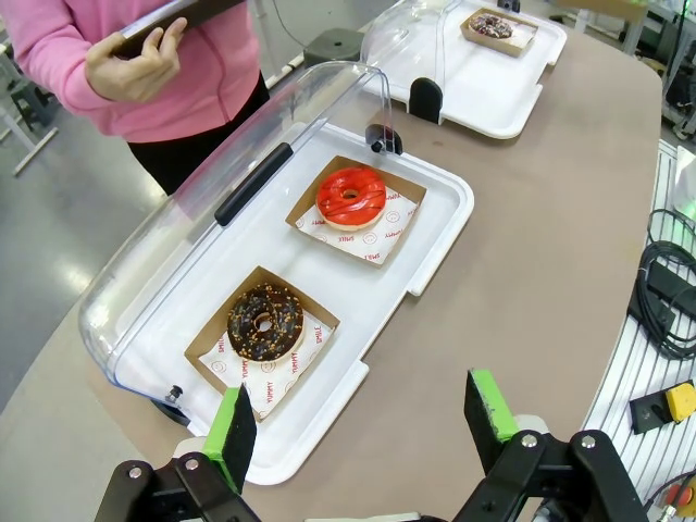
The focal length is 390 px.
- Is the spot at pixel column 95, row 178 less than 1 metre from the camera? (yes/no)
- no
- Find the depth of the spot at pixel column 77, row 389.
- approx. 1.360 metres
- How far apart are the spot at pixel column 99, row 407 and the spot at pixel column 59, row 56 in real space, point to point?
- approx. 1.429 metres
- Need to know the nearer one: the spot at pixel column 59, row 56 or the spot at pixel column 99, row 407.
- the spot at pixel column 59, row 56
